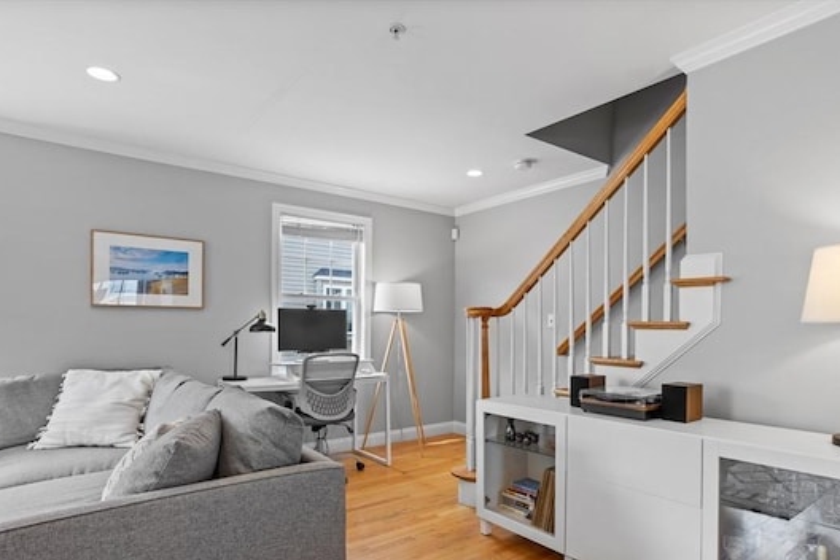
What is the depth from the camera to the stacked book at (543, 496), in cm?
257.2
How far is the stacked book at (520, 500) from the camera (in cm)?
274.0
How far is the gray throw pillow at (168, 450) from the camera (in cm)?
149.5
